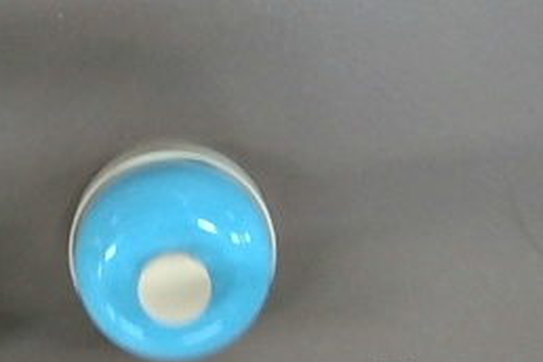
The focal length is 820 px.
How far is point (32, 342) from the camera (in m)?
0.26
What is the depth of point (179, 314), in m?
0.22
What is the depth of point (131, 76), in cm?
25.2
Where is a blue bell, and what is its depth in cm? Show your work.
Pixel: (173, 255)
Endpoints: (172, 146), (172, 360)
Apparent size = 360 - 146 = 214 px
True size ~ 6.2 cm
Distance from the camera = focal length * true size / apparent size = 820 * 6.2 / 214 = 23.8 cm
